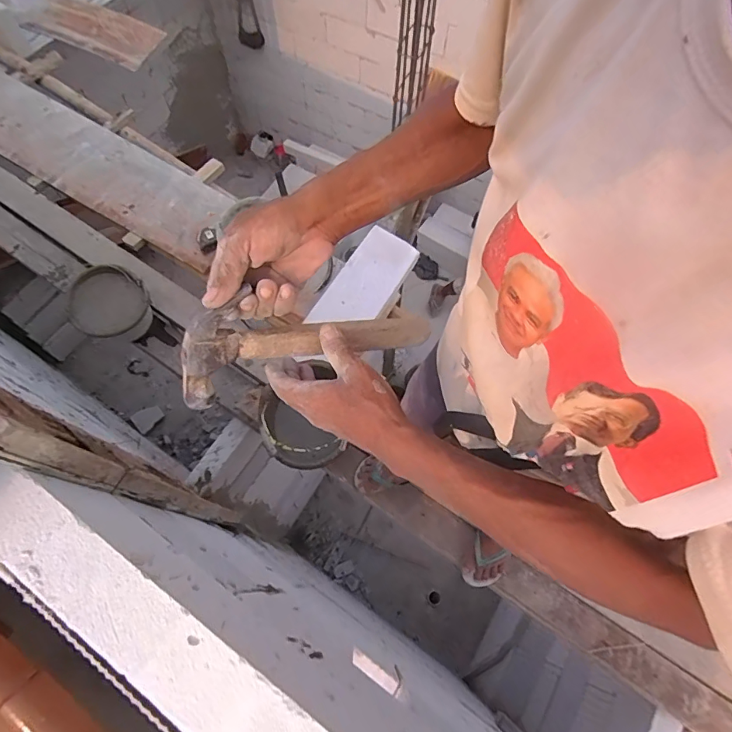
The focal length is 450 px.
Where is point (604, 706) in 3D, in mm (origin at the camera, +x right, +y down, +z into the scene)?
(737, 1051, 1405)

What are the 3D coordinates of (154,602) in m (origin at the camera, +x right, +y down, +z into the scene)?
(-0.203, 0.228, 0.437)

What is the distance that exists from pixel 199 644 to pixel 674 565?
0.40 m

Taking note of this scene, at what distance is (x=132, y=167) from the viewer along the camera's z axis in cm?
177.3

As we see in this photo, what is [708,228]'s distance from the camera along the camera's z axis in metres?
0.17

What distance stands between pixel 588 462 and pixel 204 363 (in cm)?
33.0

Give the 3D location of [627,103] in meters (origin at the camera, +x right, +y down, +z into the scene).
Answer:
(0.106, -0.106, 0.184)

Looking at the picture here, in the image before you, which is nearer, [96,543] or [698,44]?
[698,44]

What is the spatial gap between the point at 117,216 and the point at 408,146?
1.68 metres

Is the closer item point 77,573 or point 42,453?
point 77,573

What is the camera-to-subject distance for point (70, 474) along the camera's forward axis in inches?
22.36

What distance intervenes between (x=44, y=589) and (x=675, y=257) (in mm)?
569

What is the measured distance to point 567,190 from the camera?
0.714 ft

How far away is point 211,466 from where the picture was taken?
149.6cm

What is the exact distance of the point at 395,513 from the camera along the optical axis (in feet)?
4.34

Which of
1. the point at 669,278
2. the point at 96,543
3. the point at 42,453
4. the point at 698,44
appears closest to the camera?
the point at 698,44

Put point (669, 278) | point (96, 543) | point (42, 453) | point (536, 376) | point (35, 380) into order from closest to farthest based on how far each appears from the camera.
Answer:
point (669, 278) < point (536, 376) < point (96, 543) < point (42, 453) < point (35, 380)

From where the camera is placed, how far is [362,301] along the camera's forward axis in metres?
1.55

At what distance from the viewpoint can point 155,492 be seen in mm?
801

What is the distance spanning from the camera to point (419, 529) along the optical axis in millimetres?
1317

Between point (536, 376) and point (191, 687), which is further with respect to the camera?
point (191, 687)

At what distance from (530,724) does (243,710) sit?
1833 mm

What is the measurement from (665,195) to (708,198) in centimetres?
1.6
